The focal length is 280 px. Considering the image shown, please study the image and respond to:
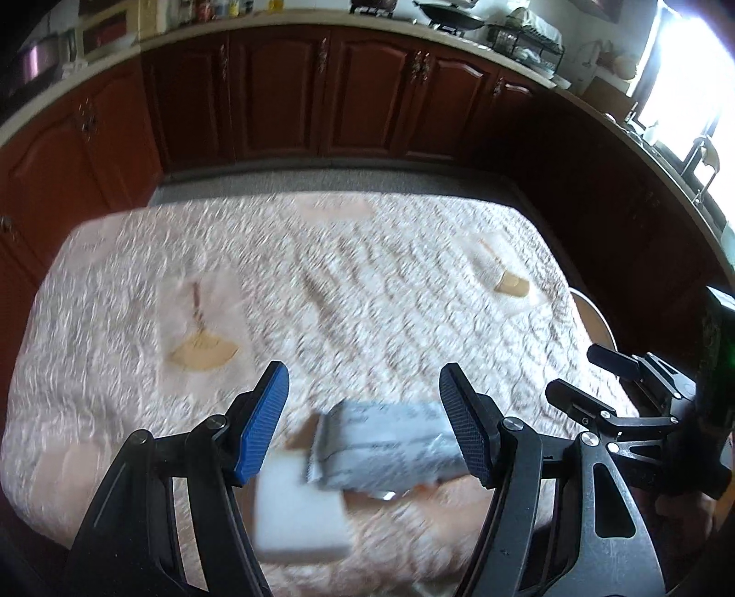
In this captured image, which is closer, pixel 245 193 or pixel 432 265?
pixel 432 265

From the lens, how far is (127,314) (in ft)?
0.780

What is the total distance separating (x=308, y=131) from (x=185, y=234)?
3.527 ft

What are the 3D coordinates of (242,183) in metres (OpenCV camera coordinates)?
(-0.578, -0.562, 1.185)

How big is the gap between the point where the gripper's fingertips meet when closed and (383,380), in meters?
0.133

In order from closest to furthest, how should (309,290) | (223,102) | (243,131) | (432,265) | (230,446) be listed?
(230,446) → (309,290) → (432,265) → (223,102) → (243,131)

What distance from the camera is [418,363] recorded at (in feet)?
0.884

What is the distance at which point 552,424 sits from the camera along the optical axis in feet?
0.757

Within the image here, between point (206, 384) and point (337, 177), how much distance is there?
1293mm

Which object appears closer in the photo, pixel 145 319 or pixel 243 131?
pixel 145 319

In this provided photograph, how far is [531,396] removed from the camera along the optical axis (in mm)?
256

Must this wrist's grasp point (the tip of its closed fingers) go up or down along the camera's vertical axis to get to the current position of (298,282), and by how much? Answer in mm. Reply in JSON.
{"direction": "up", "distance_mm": 55}

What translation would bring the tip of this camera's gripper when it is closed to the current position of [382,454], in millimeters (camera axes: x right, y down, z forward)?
(13, 71, 43)

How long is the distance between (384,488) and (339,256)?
0.249 meters

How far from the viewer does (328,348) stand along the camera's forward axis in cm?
26.5

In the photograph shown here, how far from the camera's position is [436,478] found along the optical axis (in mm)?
172

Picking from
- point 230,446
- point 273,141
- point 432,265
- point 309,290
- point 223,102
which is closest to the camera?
point 230,446

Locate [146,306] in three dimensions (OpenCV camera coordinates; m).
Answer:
(-0.244, 0.006, 0.249)

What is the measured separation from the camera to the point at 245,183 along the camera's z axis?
1.185m

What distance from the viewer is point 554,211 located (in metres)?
1.269

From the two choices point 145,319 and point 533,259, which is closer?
point 145,319

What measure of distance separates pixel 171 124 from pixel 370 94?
915 mm

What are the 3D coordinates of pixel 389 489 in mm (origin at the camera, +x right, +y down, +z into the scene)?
(18, 128, 162)

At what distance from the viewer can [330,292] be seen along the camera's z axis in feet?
0.979

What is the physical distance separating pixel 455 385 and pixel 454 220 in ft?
1.171

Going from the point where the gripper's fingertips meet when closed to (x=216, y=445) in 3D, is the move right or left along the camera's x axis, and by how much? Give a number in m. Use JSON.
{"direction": "left", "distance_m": 0.041}

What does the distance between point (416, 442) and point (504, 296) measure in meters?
0.237
